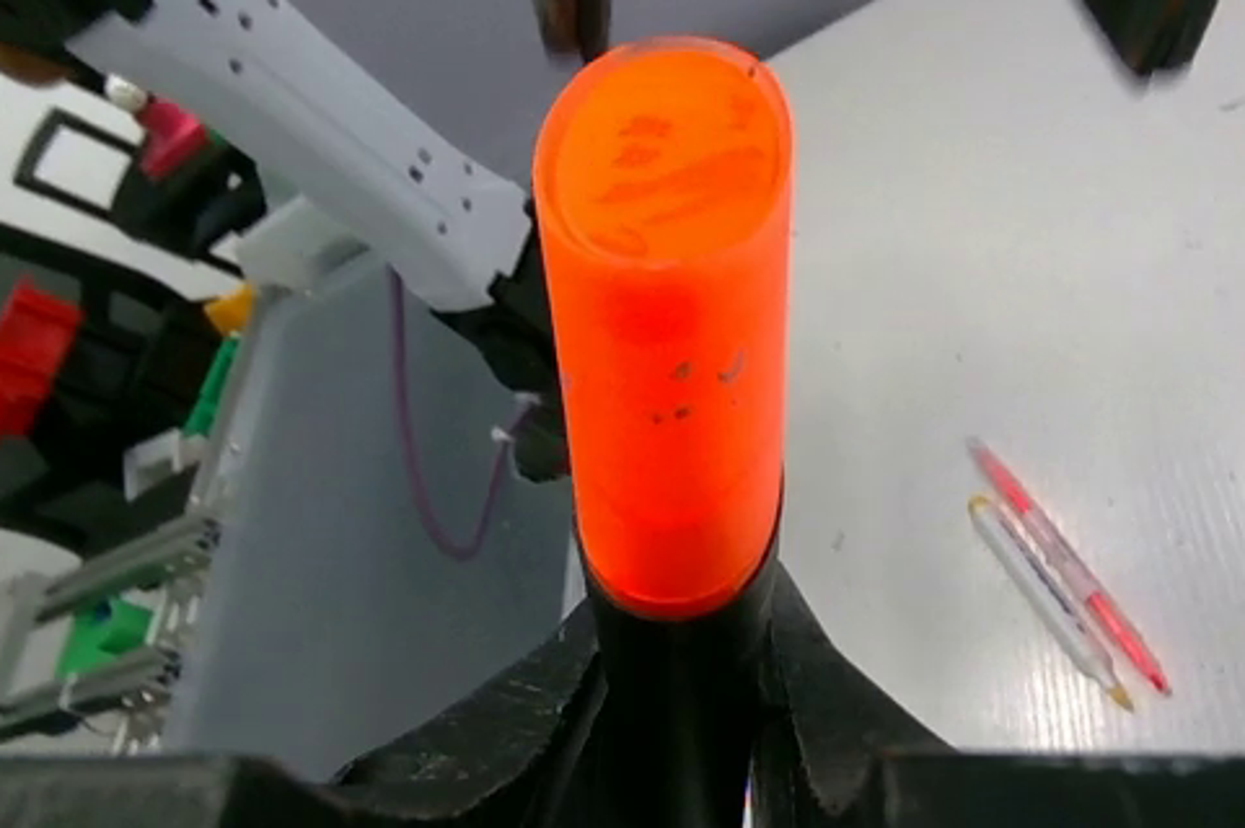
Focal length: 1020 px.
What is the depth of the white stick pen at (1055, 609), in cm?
43.8
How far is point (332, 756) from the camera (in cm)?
66.4
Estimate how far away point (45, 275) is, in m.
1.447
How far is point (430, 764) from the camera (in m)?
0.073
